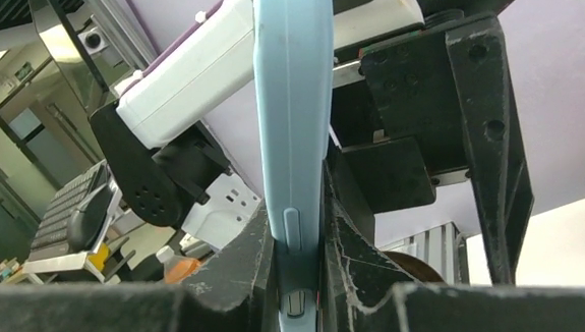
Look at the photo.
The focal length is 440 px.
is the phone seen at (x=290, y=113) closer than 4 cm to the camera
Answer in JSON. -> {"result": false}
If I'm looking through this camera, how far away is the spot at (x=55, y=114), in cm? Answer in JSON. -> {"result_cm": 499.2}
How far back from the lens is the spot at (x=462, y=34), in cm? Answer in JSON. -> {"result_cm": 17.6}
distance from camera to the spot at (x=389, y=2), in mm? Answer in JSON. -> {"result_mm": 189}
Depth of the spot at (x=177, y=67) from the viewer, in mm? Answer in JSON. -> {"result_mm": 341}
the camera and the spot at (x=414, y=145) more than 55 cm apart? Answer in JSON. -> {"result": false}
